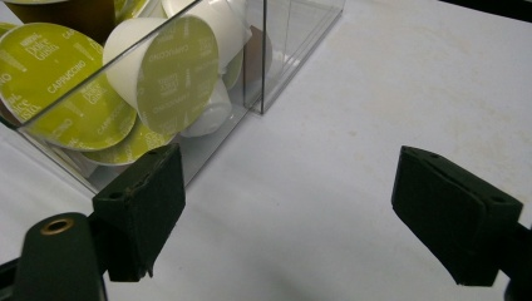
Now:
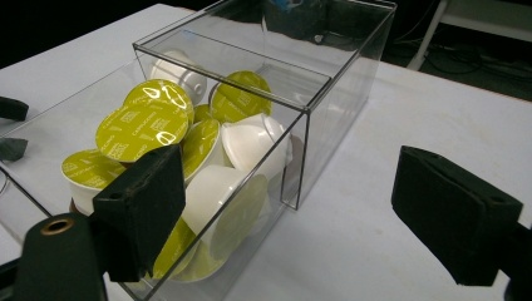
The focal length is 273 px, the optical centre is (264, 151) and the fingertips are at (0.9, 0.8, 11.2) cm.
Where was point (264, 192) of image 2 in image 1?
[215, 61]
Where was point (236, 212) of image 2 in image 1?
[173, 66]
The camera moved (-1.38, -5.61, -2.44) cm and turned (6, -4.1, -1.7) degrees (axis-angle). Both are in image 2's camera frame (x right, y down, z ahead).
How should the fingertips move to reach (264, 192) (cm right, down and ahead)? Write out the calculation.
Match in image 1: (215, 61)
Lens distortion: small
With the camera's turn undone = (215, 61) rotated by (-6, 4.1, 1.7) degrees = (238, 91)
Shift in y = 91 - 192 = -101 px
Pixels from centre = 91 - 151 = -60 px
Depth = (focal length * move down - pixels from centre * move ahead) / shift = (273 * (-5.61) - (-60) * (-2.44)) / (-101) = (-1531.53 - 146.4) / (-101) = -1677.93 / (-101) = 16.6 cm
Right of the camera = (x - centre x) * depth / focal length = (264 - 264) * 16.6 / 273 = 0.0 cm
Down from the camera = (y - centre y) * depth / focal length = (192 - 151) * 16.6 / 273 = 2.5 cm
Offset = (right, down, depth) - fingertips = (0.0, 2.5, 16.6) - (0.9, 0.8, 11.2) = (-0.9, 1.7, 5.4) cm
Between the fingers? no
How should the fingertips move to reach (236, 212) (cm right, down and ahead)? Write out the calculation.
Match in image 1: (173, 66)
Lens distortion: small
With the camera's turn undone = (173, 66) rotated by (-6, 4.1, 1.7) degrees = (198, 96)
Shift in y = 96 - 212 = -116 px
Pixels from centre = 96 - 151 = -55 px
Depth = (focal length * move down - pixels from centre * move ahead) / shift = (273 * (-5.61) - (-55) * (-2.44)) / (-116) = (-1531.53 - 134.2) / (-116) = -1665.73 / (-116) = 14.4 cm
Right of the camera = (x - centre x) * depth / focal length = (236 - 264) * 14.4 / 273 = -1.5 cm
Down from the camera = (y - centre y) * depth / focal length = (212 - 151) * 14.4 / 273 = 3.2 cm
Offset = (right, down, depth) - fingertips = (-1.5, 3.2, 14.4) - (0.9, 0.8, 11.2) = (-2.4, 2.4, 3.2) cm
Between the fingers? no
